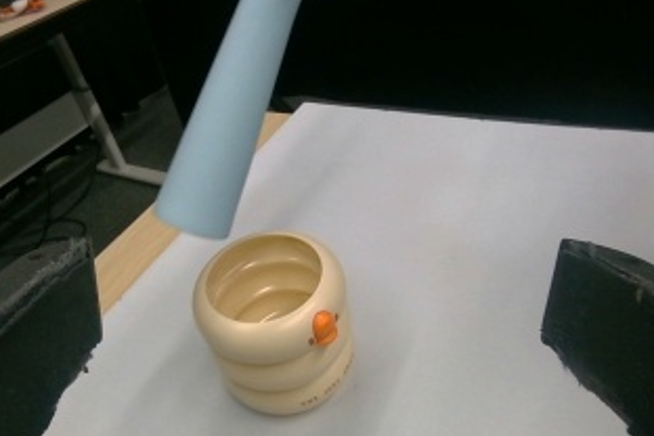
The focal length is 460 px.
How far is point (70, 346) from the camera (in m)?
0.074
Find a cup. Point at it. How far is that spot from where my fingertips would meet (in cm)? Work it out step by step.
Where the fingertips would meet: at (322, 250), depth ≈ 11.2 cm
Cup: at (269, 288), depth ≈ 35.1 cm
Ahead = object depth - fingertip depth = 35.1 - 11.2 = 23.9 cm
Right of the fingertips ≈ -1.8 cm
Down from the fingertips ≈ 4.4 cm
Total distance = √(ahead² + right² + down²) = √(23.9² + (-1.8)² + 4.4²) = 24.4 cm
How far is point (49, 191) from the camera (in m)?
1.969
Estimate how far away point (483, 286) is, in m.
0.378
